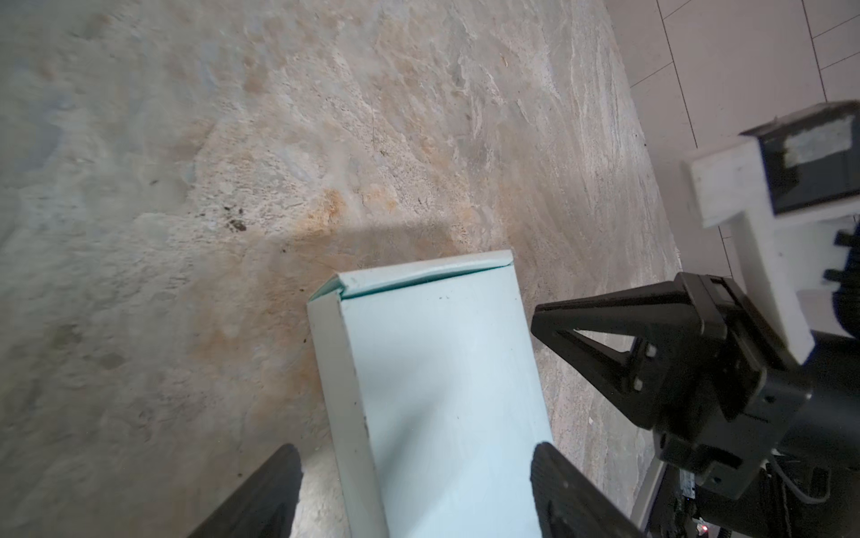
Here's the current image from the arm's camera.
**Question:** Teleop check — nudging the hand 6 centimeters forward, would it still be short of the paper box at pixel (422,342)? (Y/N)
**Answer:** N

